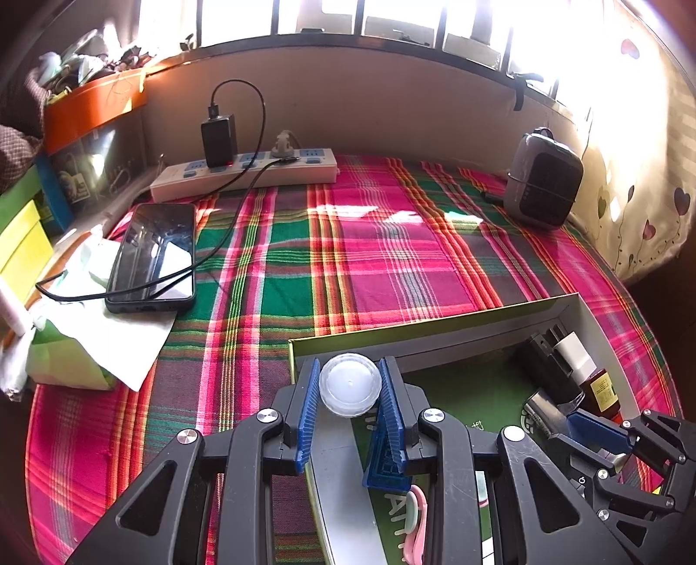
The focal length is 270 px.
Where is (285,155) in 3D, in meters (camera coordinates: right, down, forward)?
(-0.081, -0.185, 0.313)

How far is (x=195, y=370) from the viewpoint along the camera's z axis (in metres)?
0.144

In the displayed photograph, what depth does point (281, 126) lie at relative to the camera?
1.256 feet

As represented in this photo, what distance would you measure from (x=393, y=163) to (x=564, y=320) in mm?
339

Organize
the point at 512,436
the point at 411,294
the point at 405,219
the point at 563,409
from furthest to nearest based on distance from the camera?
the point at 405,219 → the point at 411,294 → the point at 563,409 → the point at 512,436

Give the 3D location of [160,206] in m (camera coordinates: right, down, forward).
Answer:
(-0.206, -0.099, 0.232)

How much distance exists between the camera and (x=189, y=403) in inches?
5.10

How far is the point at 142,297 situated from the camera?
0.489 ft

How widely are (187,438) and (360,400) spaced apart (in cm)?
7.0

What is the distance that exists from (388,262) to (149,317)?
0.635 ft

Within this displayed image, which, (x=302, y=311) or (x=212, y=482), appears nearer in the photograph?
(x=212, y=482)

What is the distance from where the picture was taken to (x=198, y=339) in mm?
159

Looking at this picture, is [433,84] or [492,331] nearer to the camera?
[492,331]

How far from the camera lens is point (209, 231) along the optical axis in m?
0.236

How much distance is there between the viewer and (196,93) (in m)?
0.309

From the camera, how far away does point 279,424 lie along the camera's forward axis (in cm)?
7.5

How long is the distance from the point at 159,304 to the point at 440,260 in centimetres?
23.4

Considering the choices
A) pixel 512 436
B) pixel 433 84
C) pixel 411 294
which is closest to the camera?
pixel 512 436

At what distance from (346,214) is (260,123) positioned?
10.90 inches

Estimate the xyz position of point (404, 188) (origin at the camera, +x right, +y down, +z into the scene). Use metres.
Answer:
(0.077, -0.143, 0.332)

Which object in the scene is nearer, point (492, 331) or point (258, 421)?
point (258, 421)

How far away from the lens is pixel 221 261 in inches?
8.22

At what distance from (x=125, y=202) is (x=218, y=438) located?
420mm
